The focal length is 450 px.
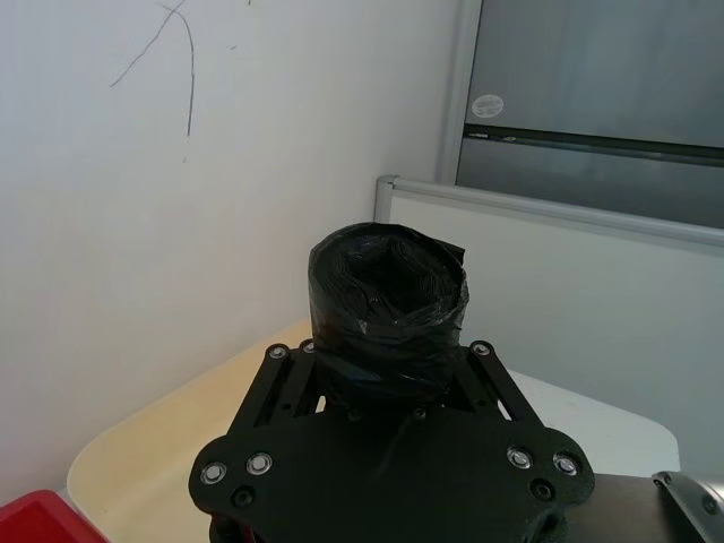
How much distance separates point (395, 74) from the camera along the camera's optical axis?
682 mm

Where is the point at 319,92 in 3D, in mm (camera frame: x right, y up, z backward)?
(-52, 228, -559)

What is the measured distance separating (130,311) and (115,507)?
6.92 inches

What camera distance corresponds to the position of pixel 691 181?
73.4 cm

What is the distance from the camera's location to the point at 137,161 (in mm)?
395

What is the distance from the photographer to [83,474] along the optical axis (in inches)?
14.51

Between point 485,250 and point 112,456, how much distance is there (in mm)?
576

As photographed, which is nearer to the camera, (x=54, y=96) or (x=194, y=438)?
(x=54, y=96)

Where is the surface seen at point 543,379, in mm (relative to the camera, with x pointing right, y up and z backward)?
(311, -181, -756)

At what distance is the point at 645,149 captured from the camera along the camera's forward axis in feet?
2.448

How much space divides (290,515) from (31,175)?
351mm

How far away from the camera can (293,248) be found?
24.61 inches

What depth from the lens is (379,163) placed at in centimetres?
73.7

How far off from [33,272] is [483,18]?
0.764 meters

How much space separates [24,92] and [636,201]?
86.0 centimetres

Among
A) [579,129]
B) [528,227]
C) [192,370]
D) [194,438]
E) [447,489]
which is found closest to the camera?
[447,489]

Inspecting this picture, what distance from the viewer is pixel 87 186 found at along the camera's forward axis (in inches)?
14.42

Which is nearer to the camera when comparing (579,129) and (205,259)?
(205,259)

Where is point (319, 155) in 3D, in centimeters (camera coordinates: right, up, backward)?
(-5.6, 15.9, -60.3)

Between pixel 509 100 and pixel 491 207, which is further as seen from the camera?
pixel 509 100

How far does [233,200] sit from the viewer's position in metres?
0.504

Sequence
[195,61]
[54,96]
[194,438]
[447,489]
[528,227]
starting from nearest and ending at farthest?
[447,489]
[54,96]
[195,61]
[194,438]
[528,227]

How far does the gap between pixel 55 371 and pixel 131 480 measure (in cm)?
11.8
